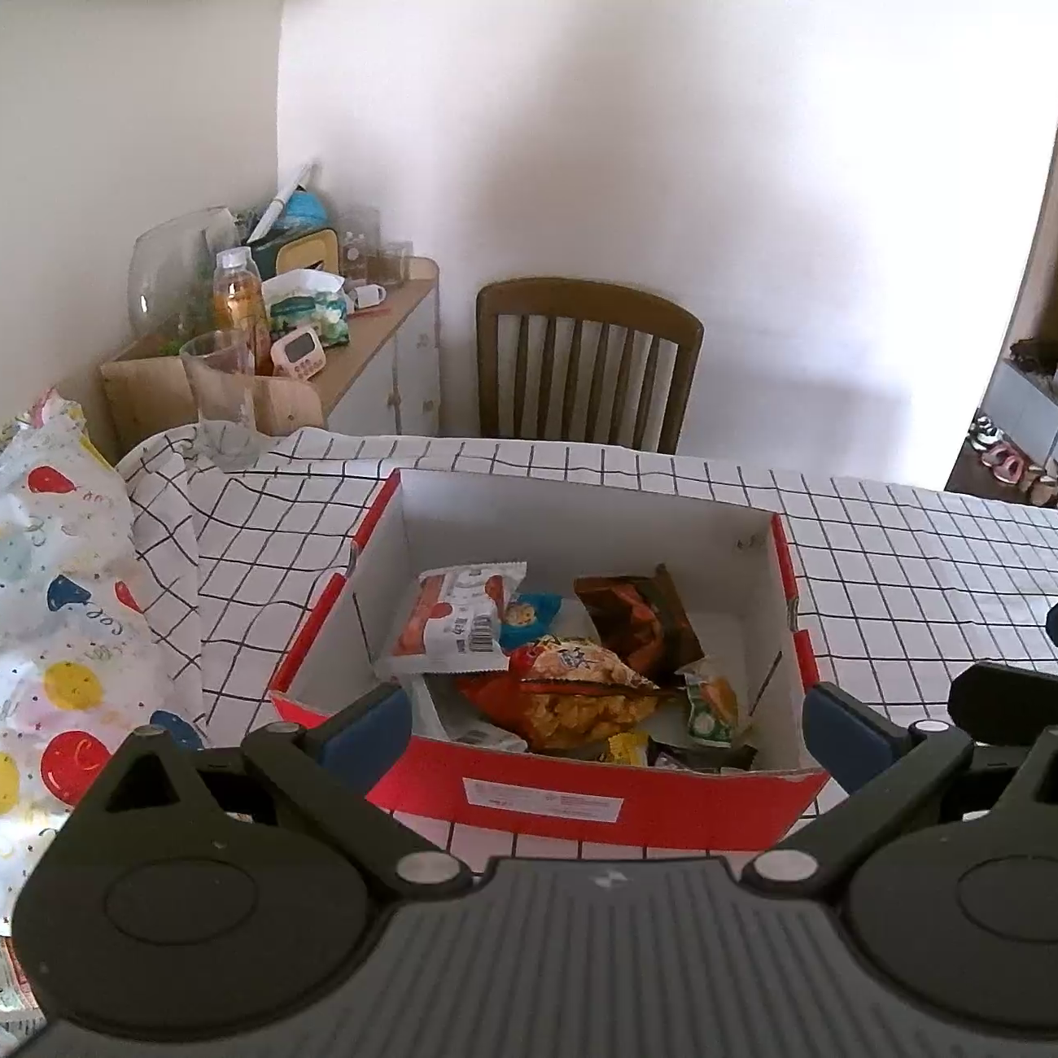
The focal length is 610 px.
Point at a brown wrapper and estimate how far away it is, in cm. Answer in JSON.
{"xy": [634, 622], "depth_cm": 39.1}
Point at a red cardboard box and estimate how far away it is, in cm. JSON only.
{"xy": [581, 801], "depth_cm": 28.2}
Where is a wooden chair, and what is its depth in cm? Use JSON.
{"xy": [585, 366], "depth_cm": 119.3}
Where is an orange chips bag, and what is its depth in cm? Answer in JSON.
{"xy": [574, 692], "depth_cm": 31.3}
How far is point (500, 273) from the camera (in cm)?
110.3
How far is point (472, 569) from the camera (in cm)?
39.6
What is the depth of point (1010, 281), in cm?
107.5
